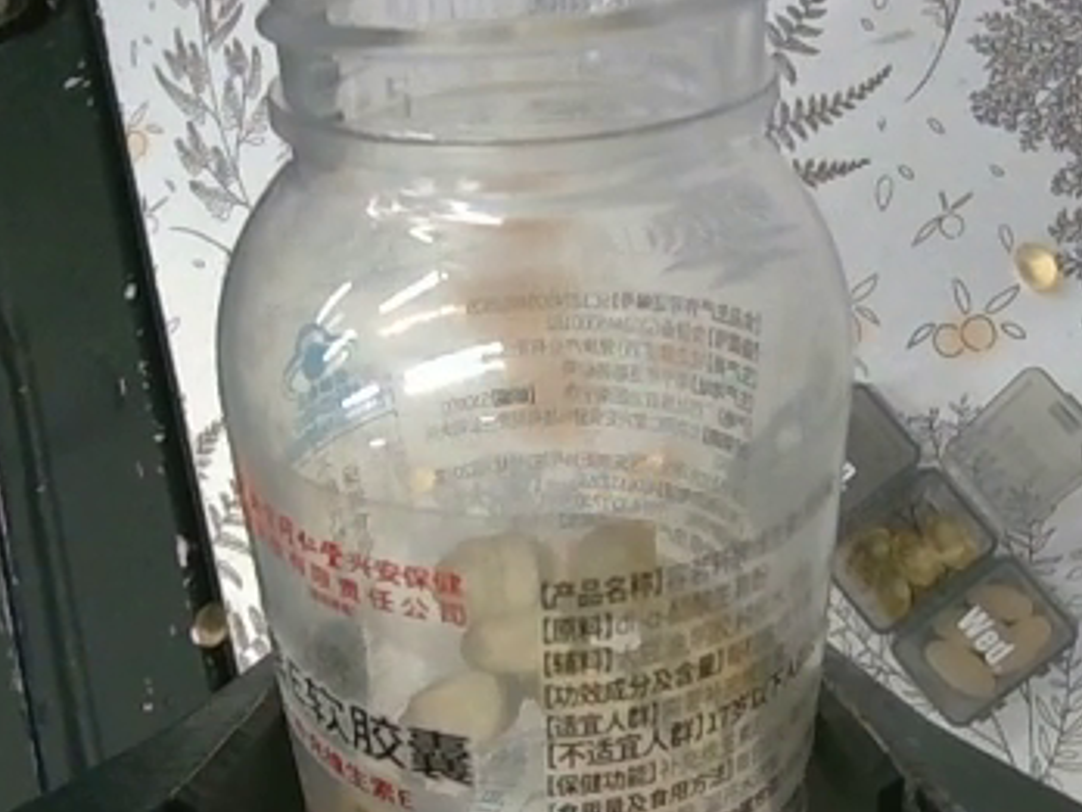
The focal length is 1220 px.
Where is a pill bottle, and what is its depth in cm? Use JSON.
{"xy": [536, 343], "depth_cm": 8.0}
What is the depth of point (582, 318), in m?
0.080
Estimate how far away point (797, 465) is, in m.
0.092
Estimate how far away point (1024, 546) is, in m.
0.319
